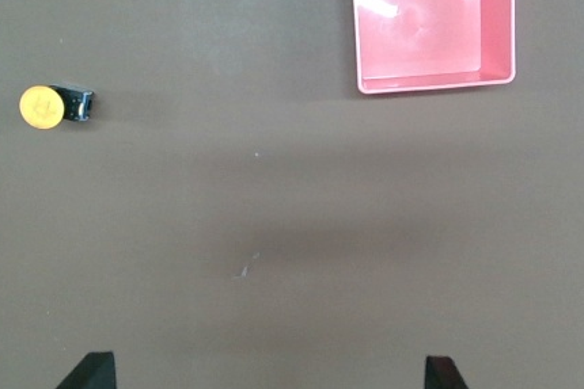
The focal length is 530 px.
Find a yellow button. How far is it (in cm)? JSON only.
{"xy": [42, 107], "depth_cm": 47.2}
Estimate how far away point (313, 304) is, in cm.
60.2
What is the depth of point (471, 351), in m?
0.62
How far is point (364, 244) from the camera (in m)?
0.59
